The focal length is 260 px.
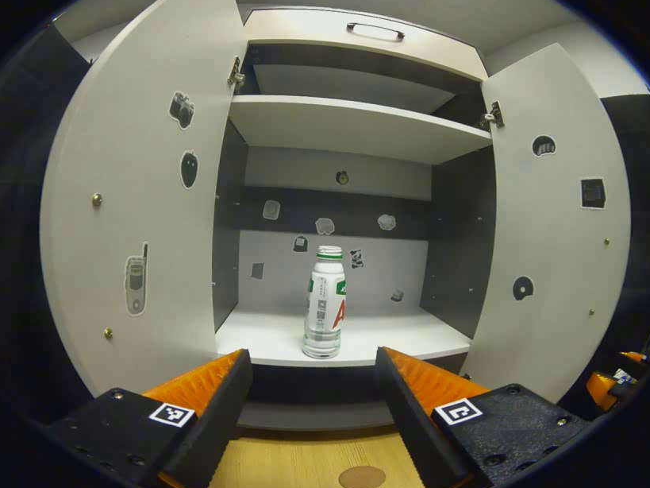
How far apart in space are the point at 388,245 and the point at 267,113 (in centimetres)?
45.2

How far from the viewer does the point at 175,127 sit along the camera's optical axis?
175mm

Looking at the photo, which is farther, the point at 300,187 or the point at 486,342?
the point at 300,187

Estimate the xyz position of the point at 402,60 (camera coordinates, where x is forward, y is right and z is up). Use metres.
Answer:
(0.352, 0.157, 0.401)

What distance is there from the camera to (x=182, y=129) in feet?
0.624

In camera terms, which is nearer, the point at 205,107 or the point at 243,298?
the point at 205,107

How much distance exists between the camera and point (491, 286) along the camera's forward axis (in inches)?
14.59

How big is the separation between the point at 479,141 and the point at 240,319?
2.078ft

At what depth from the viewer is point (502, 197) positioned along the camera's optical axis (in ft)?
1.150

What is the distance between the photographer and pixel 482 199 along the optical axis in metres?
0.424

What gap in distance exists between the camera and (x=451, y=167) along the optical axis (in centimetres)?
53.6

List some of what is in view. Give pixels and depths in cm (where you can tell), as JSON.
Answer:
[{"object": "white bottle", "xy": [325, 304], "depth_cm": 35.6}, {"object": "handle", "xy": [374, 28]}]

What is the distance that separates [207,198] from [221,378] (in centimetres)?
25.0

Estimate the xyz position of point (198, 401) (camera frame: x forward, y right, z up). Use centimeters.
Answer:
(8.0, -5.4, -7.9)

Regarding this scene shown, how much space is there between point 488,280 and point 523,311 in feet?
0.375

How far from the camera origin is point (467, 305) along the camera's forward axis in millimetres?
451

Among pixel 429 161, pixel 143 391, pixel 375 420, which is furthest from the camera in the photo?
pixel 429 161

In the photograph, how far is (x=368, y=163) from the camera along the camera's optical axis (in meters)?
0.613
